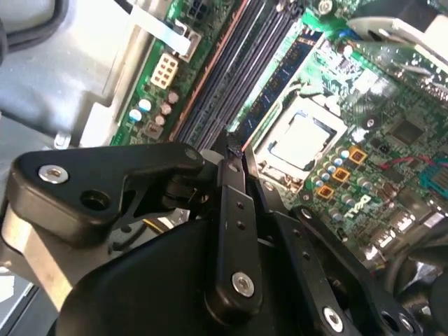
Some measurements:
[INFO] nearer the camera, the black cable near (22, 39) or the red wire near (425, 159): the black cable
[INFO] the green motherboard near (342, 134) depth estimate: 198mm
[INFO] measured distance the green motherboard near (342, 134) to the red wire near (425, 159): 78mm
